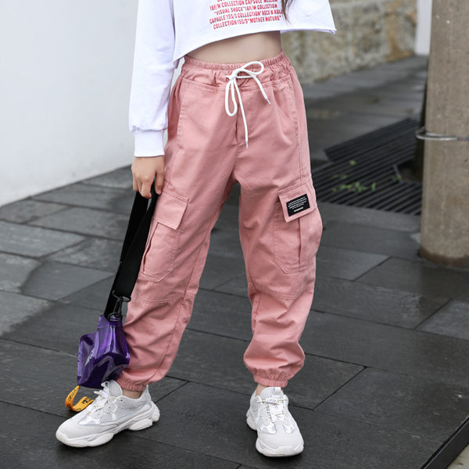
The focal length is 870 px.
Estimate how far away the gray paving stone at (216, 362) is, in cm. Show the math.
Endpoints: (170, 369), (253, 389)
Physical size: about 31.6 cm
Apparent size = sqrt((253 - 170)^2 + (389 - 369)^2) = 85 px
Distance from the camera = focal length * physical size / apparent size = 870 * 31.6 / 85 = 323.4 cm
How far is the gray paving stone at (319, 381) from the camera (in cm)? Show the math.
Endpoints: (296, 405), (350, 363)
Physical size: about 23.9 cm
Apparent size = sqrt((350 - 296)^2 + (405 - 363)^2) = 68 px
Distance from the camera = focal length * physical size / apparent size = 870 * 23.9 / 68 = 305.8 cm
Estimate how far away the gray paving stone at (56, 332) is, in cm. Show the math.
Endpoints: (2, 337), (99, 312)
Physical size: about 40.3 cm
Apparent size = sqrt((99 - 2)^2 + (337 - 312)^2) = 100 px
Distance from the camera = focal length * physical size / apparent size = 870 * 40.3 / 100 = 350.6 cm
